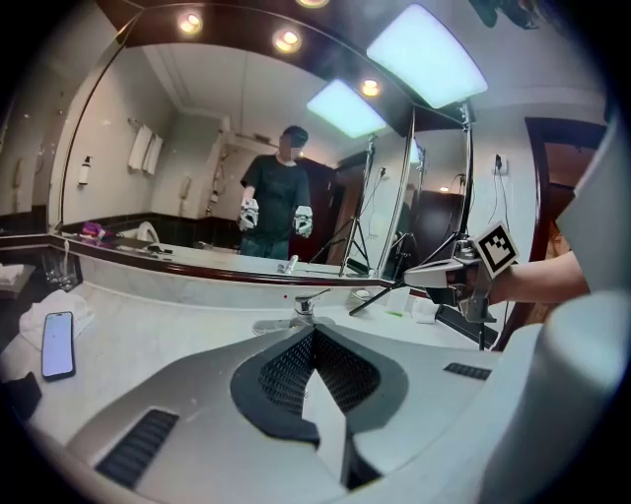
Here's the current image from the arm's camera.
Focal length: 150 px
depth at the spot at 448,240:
40.4 centimetres
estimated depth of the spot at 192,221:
138.2 centimetres
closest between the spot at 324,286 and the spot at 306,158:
the spot at 324,286
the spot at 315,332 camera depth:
9.4 centimetres
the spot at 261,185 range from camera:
96.8 centimetres
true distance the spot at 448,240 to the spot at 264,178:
108.9 centimetres
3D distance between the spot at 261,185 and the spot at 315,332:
107.8 centimetres
